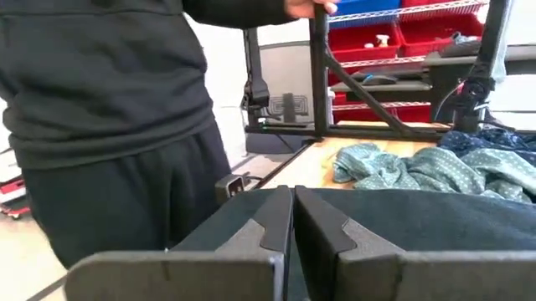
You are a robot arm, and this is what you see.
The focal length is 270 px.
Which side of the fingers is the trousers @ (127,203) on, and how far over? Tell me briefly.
202 mm to the left, roughly.
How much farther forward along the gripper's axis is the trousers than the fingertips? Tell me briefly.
Roughly 222 mm ahead of the tips.
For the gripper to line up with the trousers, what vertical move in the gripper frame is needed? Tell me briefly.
A correction of 140 mm down.
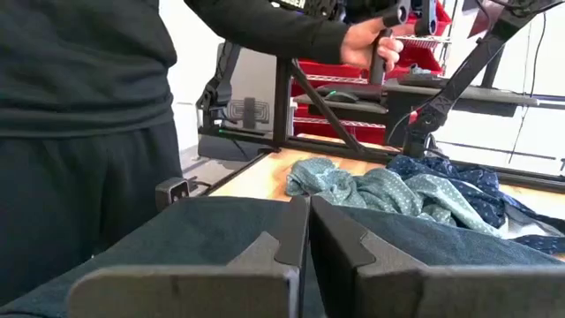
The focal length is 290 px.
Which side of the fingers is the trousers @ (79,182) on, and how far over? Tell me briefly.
258 mm to the left, roughly.
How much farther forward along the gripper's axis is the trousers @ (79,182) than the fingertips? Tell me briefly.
Roughly 217 mm ahead of the tips.
